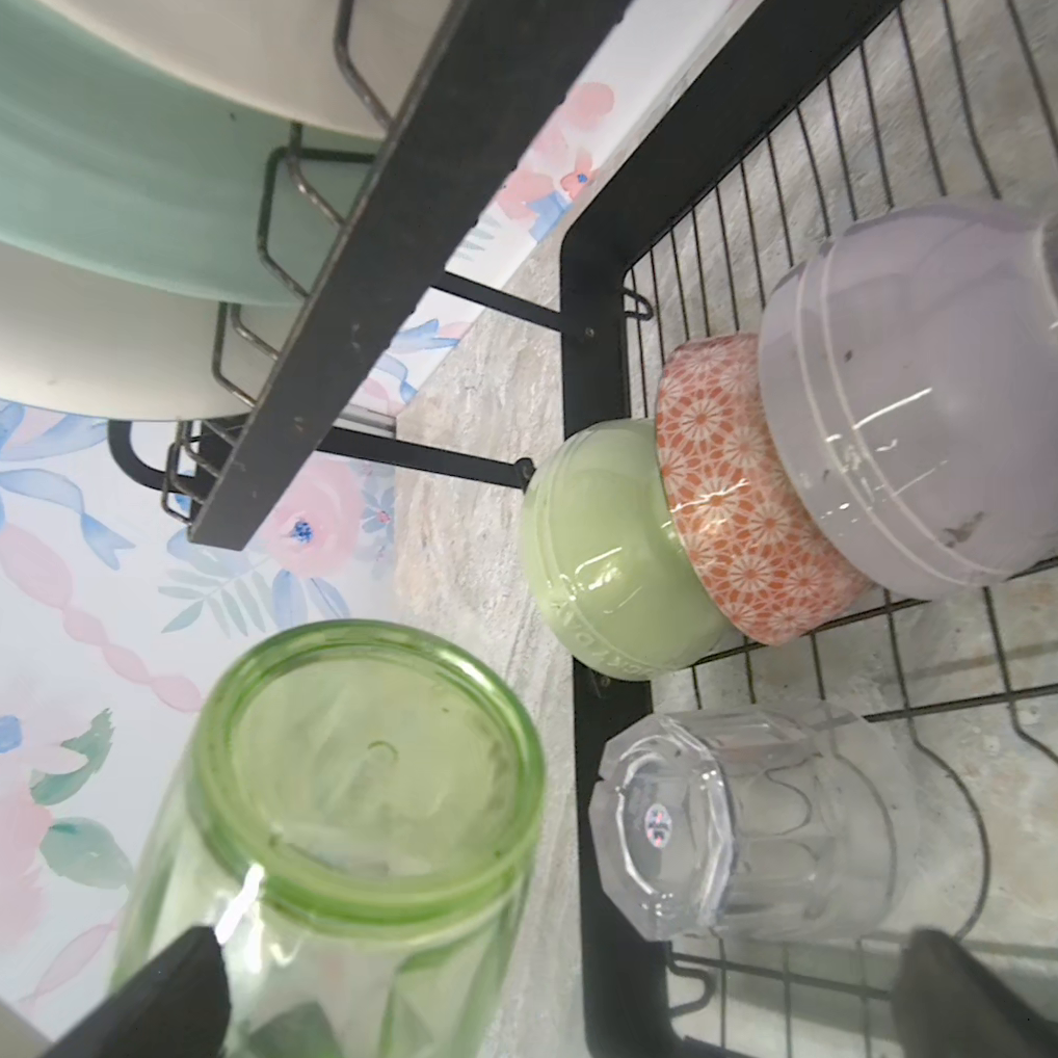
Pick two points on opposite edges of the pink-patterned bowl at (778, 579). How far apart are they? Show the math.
Actual span ~ 10.4 cm
Edges: (678, 350), (807, 631)
Span in pixels = sqrt((807 - 678)**2 + (631 - 350)**2) = 309 px
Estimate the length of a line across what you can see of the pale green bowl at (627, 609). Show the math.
Actual span ~ 10.2 cm
Edges: (565, 443), (658, 674)
Span in pixels = sqrt((658 - 565)**2 + (674 - 443)**2) = 249 px
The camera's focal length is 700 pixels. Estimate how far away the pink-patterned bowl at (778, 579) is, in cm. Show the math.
Distance = focal length * actual span / span in pixels = 700 * 10.4 / 309 = 23.6 cm
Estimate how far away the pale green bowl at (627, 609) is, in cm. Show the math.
Distance = focal length * actual span / span in pixels = 700 * 10.2 / 249 = 28.7 cm
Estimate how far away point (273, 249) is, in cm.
14.4
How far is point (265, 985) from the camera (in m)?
0.104
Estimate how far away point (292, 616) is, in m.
0.787
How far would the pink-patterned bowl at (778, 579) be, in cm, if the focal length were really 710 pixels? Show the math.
Distance = focal length * actual span / span in pixels = 710 * 10.4 / 309 = 23.9 cm
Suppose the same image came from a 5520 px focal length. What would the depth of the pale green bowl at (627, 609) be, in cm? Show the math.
Distance = focal length * actual span / span in pixels = 5520 * 10.2 / 249 = 226.1 cm
